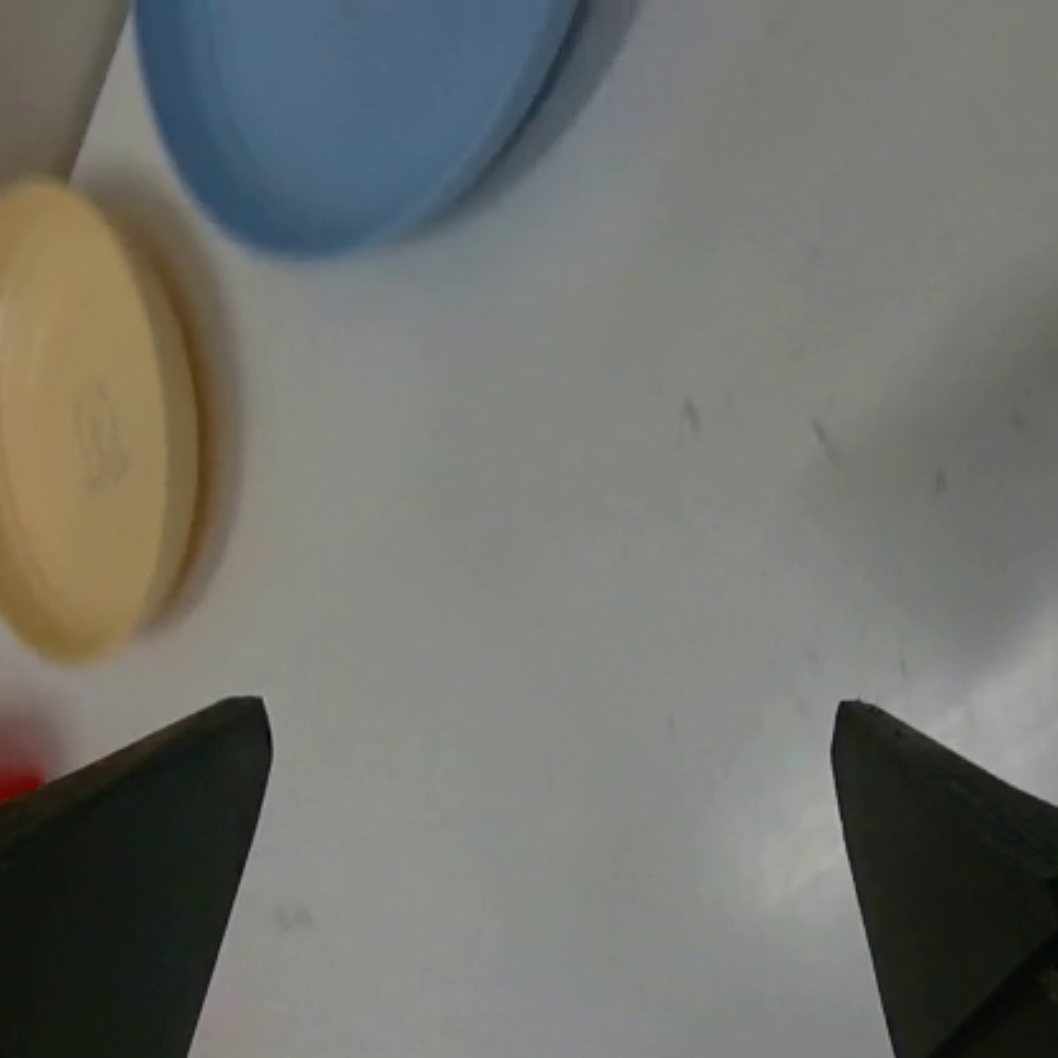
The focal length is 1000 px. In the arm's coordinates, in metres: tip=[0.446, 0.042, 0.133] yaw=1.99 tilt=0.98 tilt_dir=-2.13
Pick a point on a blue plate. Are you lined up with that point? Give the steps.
Blue plate: pixel (327, 125)
Going straight down, the gripper lands at: (867, 641)
Gap right in the picture ~ -0.190 m
Gap up in the picture ~ 0.156 m
Picture right, in the arm's axes = (cos(yaw), sin(yaw)) = (cos(1.99), sin(1.99)) = (-0.407, 0.913)
Picture up, in the arm's axes = (-sin(yaw), cos(yaw)) = (-0.913, -0.407)
Move = gap right * picture right + gap up * picture up = -0.190 * (-0.407, 0.913) + 0.156 * (-0.913, -0.407) = (-0.065, -0.237) m
Target = tip + move = (0.446, 0.042) + (-0.065, -0.237) = (0.381, -0.195) m
Length of the move = sqrt((-0.065)**2 + (-0.237)**2) = 0.246 m
Lined up (within 0.02 m)? 0.246 >= 0.02, so no
